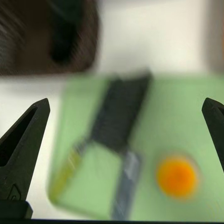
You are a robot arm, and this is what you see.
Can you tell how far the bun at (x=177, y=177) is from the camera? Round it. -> 29 centimetres
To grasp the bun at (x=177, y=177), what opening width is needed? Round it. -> 6 centimetres
